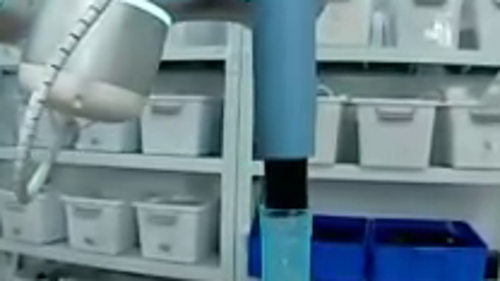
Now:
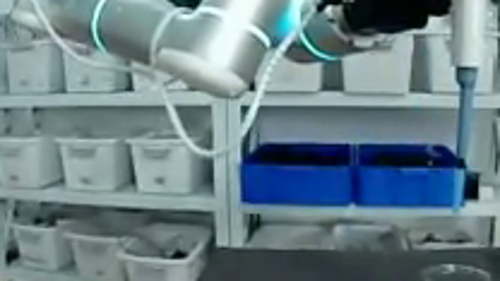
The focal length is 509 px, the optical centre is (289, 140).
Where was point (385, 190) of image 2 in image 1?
[400, 270]
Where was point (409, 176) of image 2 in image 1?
[427, 256]
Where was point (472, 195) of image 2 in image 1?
[492, 276]
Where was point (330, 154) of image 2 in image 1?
[343, 229]
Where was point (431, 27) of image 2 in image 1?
[454, 98]
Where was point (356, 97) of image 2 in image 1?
[373, 170]
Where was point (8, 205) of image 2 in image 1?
[11, 258]
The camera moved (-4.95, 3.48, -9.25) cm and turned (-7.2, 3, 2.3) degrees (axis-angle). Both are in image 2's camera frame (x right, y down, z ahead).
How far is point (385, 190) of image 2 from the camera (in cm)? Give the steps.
Same point in image 1: (400, 270)
Lens distortion: too large to triangulate
Estimated depth ≈ 181.9 cm
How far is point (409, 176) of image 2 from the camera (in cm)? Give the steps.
Same point in image 1: (427, 256)
Lens distortion: too large to triangulate
Estimated depth ≈ 179.5 cm
